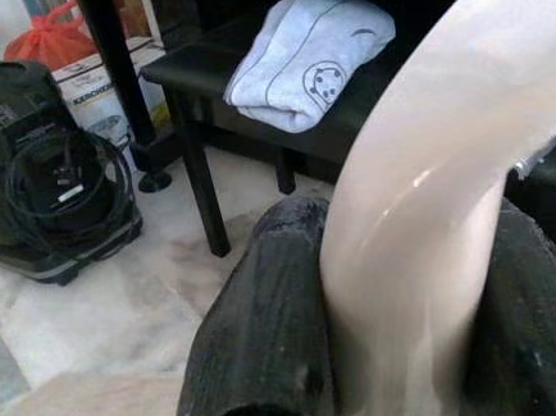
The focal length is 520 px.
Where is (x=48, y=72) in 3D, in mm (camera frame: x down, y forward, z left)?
(-277, 1109, 466)

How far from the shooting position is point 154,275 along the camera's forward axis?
1.153 m

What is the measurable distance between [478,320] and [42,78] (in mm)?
1149

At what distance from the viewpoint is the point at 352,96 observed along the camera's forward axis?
0.703 m

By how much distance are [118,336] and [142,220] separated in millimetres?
294

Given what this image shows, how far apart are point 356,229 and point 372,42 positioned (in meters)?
0.722

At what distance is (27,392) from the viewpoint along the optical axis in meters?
0.973

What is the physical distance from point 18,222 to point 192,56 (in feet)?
1.547

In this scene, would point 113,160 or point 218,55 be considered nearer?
point 218,55

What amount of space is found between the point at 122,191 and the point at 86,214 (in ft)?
0.326

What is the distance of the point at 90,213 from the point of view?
1119mm

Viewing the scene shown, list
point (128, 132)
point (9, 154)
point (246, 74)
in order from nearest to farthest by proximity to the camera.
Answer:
1. point (246, 74)
2. point (9, 154)
3. point (128, 132)

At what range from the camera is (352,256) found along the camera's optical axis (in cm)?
6.0

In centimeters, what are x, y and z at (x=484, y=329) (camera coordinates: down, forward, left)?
(1.5, 6.1, -2.5)

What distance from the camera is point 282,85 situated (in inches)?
26.93

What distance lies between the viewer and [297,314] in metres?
0.061

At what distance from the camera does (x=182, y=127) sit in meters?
0.969

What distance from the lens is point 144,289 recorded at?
1.123 meters

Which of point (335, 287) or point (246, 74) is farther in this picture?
point (246, 74)

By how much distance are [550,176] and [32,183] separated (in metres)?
0.892

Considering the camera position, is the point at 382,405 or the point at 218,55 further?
the point at 218,55

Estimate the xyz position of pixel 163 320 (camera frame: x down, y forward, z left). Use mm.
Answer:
(225, 1051, 227)

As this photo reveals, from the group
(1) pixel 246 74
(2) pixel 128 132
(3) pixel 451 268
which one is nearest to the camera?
(3) pixel 451 268
